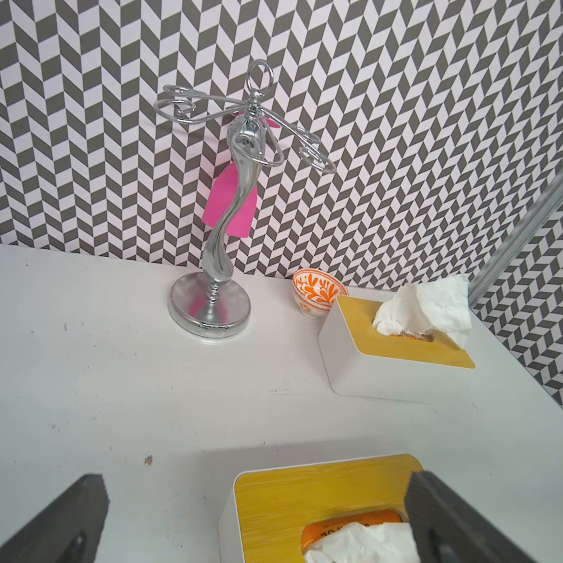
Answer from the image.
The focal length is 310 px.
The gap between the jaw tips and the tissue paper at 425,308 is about 44.7cm.
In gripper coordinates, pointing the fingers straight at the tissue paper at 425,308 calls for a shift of 26.3cm to the right and 12.2cm down.
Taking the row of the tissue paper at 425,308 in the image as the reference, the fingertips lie below it.
